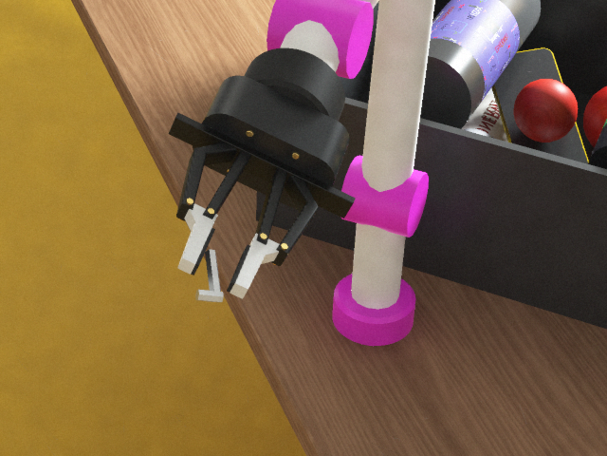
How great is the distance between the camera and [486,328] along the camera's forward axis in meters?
1.402

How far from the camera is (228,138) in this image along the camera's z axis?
3.264ft

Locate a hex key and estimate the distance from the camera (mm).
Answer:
(213, 280), 921 mm

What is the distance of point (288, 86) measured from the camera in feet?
3.311

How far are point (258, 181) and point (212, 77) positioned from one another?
2.399 ft

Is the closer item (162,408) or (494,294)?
(494,294)

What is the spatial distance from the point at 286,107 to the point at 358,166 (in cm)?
29.7

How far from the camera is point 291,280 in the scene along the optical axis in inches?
56.89

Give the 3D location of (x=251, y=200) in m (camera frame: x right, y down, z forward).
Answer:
(-0.054, -0.028, 1.545)

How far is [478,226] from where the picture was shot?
4.604ft

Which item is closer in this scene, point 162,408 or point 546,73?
point 546,73

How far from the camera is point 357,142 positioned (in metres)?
1.408

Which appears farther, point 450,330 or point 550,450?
point 450,330

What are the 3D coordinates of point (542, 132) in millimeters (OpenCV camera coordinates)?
(242, -96, 1497)

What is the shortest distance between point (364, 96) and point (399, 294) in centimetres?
39.0

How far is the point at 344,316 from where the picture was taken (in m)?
1.365

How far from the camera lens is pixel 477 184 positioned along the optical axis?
4.516 feet

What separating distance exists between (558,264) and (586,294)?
1.56 inches
